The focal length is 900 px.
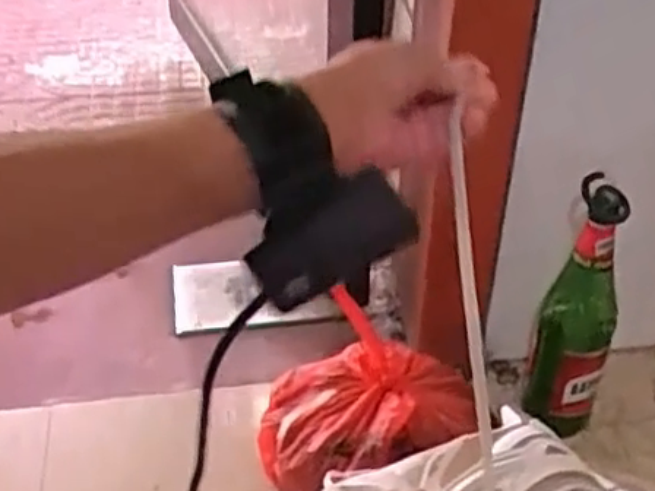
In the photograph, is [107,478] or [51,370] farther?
[51,370]

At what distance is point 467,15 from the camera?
3.079 ft

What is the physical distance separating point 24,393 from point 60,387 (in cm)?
4.0

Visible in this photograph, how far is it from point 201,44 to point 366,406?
74.2 centimetres

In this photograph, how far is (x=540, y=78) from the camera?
86.6 cm

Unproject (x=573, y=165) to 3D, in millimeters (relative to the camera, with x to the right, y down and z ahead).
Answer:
(256, -83, 943)

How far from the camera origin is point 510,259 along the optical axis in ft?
3.24

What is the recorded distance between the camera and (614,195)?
0.80 meters

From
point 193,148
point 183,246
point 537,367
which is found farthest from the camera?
point 183,246

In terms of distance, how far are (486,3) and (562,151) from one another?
0.17 metres

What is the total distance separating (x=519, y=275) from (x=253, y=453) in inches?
13.79

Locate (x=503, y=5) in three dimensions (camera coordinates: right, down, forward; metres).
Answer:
(0.183, -0.251, 0.942)

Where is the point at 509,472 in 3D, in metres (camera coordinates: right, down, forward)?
(0.120, 0.150, 0.596)

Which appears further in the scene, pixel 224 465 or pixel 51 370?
pixel 51 370

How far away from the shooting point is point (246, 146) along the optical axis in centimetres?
37.6

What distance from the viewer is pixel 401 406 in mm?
831

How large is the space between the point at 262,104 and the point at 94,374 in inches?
28.13

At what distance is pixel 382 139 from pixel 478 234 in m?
0.50

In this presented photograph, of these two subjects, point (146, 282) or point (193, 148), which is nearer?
point (193, 148)

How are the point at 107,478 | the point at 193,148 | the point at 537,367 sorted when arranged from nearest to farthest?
the point at 193,148, the point at 107,478, the point at 537,367

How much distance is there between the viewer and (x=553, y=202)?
963 millimetres

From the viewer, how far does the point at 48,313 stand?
3.370ft

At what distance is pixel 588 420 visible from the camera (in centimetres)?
93.4
